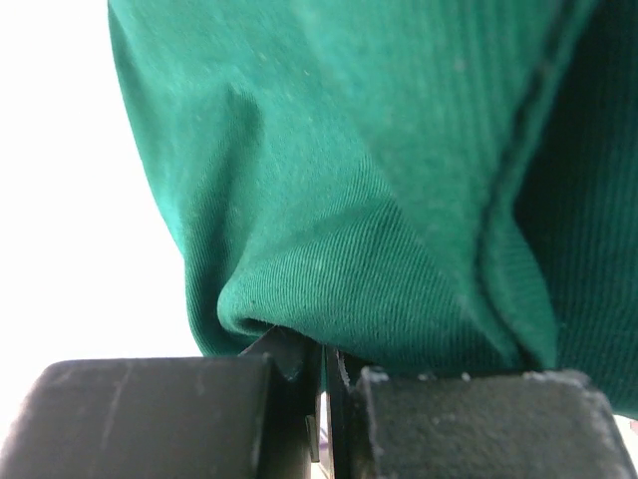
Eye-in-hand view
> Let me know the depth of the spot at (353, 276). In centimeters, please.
8.4cm.
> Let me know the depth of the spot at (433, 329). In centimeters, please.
7.9cm.
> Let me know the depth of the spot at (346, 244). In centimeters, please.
8.7cm.
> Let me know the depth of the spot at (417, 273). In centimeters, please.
8.1cm.
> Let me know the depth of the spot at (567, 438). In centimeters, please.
3.0cm.
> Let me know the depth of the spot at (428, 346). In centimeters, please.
7.9cm.
